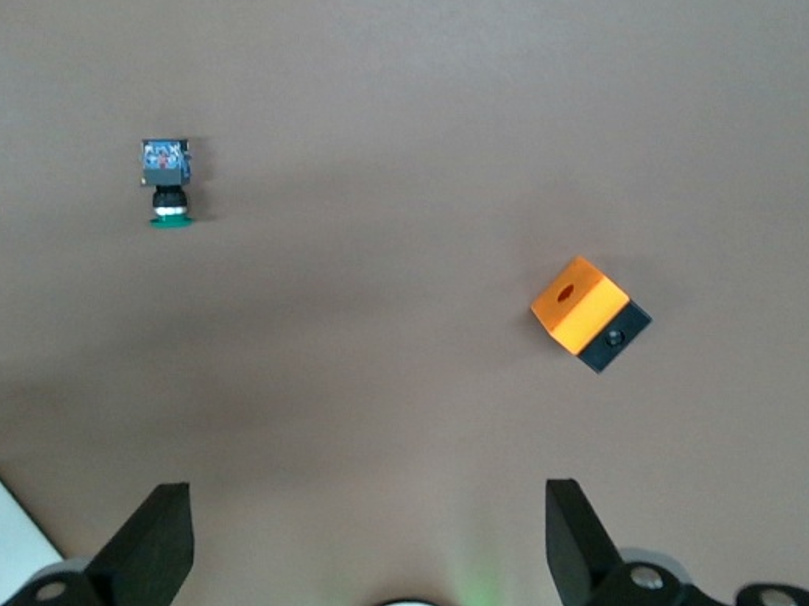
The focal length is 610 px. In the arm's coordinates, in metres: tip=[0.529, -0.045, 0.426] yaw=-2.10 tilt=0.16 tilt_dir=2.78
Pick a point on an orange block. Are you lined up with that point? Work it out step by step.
Orange block: at (583, 299)
Where the gripper would land: (380, 210)
Error right in the image ~ 0.180 m
Error up in the image ~ -0.071 m
Image right, in the arm's axes = (cos(yaw), sin(yaw)) = (cos(-2.10), sin(-2.10)) = (-0.505, -0.863)
Image up, in the arm's axes = (-sin(yaw), cos(yaw)) = (0.863, -0.505)
Move = error right * image right + error up * image up = 0.180 * (-0.505, -0.863) + (-0.071) * (0.863, -0.505) = (-0.152, -0.119) m
Target = tip + move = (0.529, -0.045) + (-0.152, -0.119) = (0.377, -0.164) m
Length of the move = sqrt((-0.152)**2 + (-0.119)**2) = 0.193 m
Lined up (within 0.02 m)? 0.193 >= 0.02, so no
